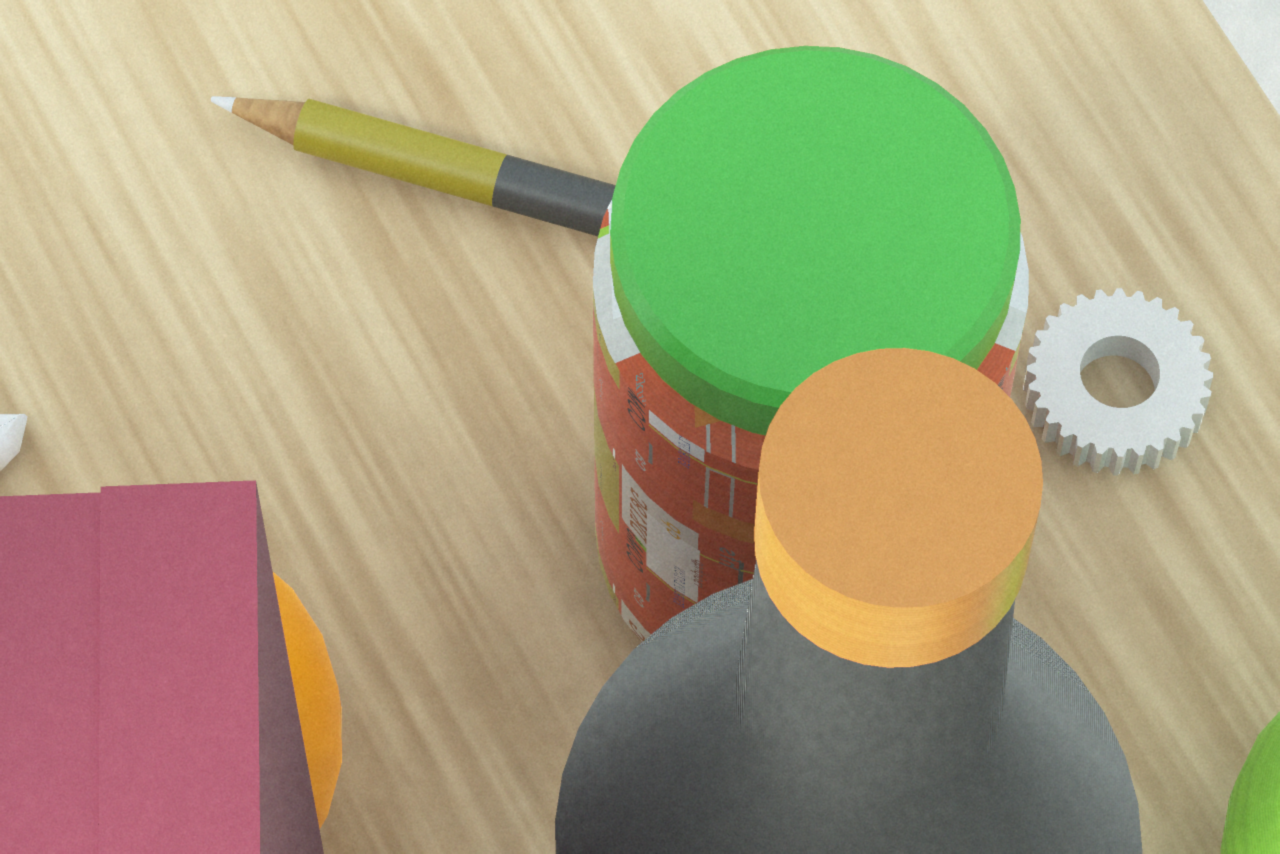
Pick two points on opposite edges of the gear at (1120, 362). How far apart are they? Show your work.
Physical size ≈ 3.2 cm
Edges: (1106, 466), (1129, 297)
Apparent size = √((1129 - 1106)² + (466 - 297)²) = 171 px
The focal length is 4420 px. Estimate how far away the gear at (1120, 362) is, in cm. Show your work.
Distance = focal length · physical size / apparent size = 4420 · 3.2 / 171 = 82.7 cm
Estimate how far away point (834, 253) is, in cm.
67.4
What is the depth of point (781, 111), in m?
0.684
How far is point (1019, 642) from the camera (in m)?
0.551
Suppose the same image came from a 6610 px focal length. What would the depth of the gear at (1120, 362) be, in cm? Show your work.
Distance = focal length · physical size / apparent size = 6610 · 3.2 / 171 = 123.7 cm
